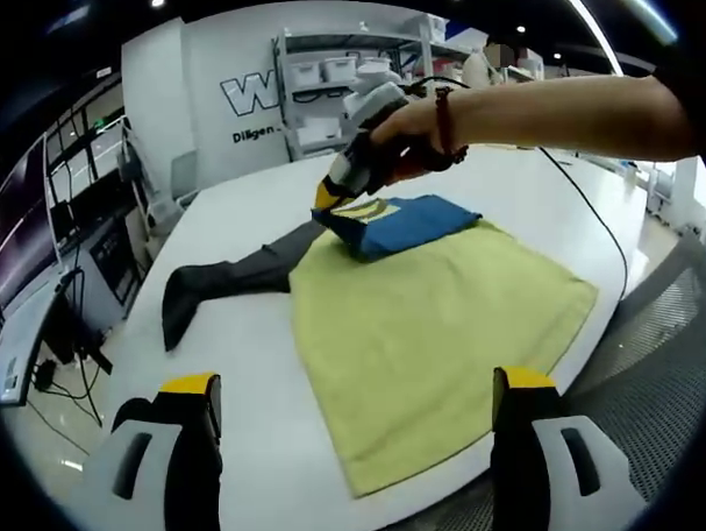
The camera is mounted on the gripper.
Compute the depth of the surface at (268, 76) in camera coordinates. The camera sees the surface at (268, 76) at a depth of 1924 mm.
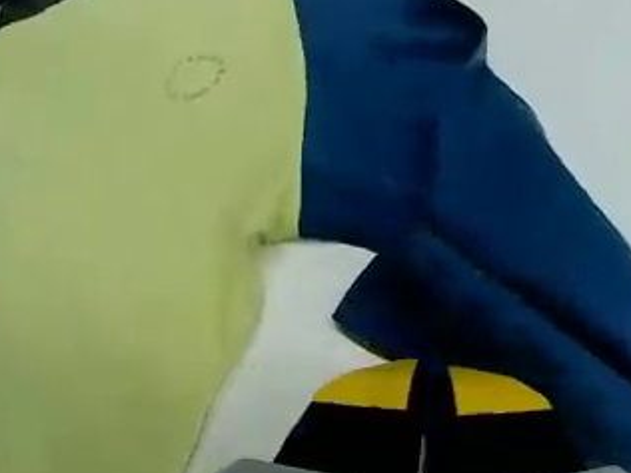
Compute the depth of the surface at (376, 376) in camera coordinates. The camera sees the surface at (376, 376) at a depth of 101 mm.
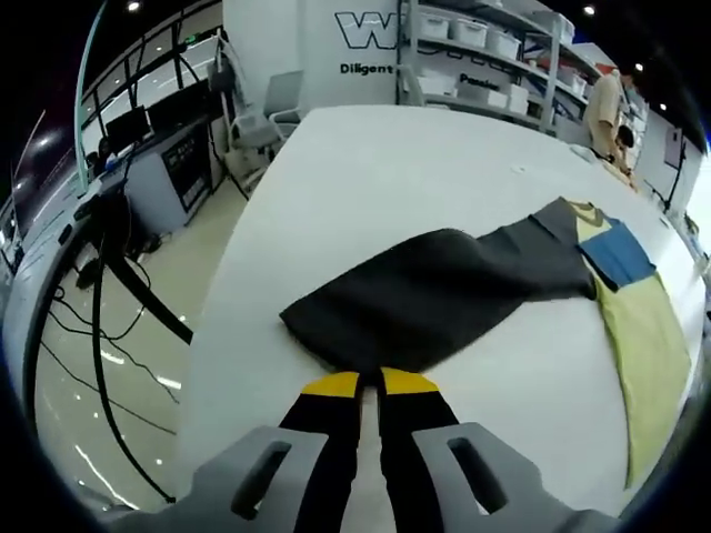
Compute the depth of the surface at (284, 229) in camera coordinates. The camera sees the surface at (284, 229) at a depth of 242 mm.
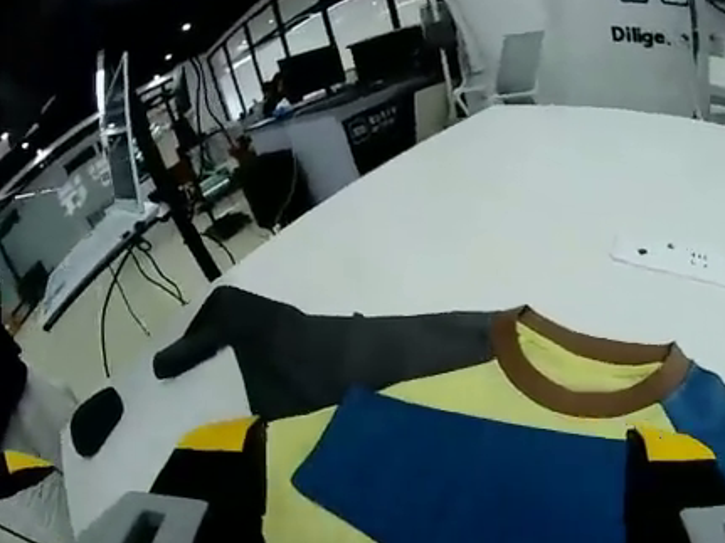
Compute the depth of the surface at (259, 24) in camera coordinates. The camera sees the surface at (259, 24) at a depth of 4055 mm.
